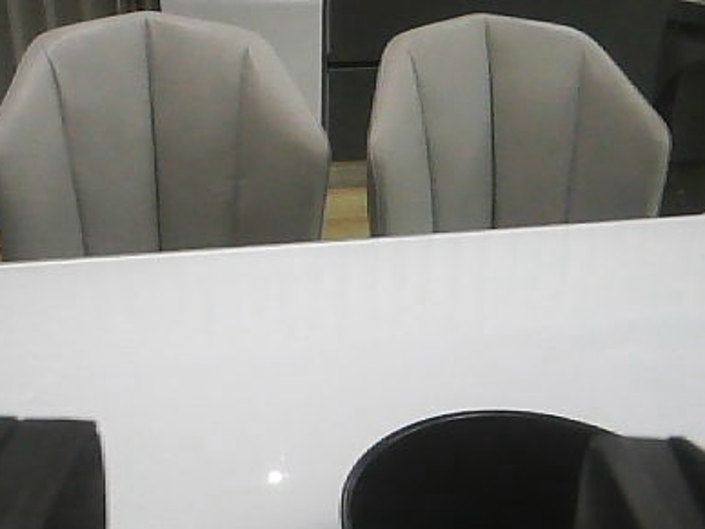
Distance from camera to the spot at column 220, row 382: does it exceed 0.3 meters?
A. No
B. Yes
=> B
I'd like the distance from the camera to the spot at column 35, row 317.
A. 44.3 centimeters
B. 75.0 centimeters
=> B
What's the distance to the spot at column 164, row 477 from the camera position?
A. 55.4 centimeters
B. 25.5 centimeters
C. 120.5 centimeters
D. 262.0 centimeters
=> A
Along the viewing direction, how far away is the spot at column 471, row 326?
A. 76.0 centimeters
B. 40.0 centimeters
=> A
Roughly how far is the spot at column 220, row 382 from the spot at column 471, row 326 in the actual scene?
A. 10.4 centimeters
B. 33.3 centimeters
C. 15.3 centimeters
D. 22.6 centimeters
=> D
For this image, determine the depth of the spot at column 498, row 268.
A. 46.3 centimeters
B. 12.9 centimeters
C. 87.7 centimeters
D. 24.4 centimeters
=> C
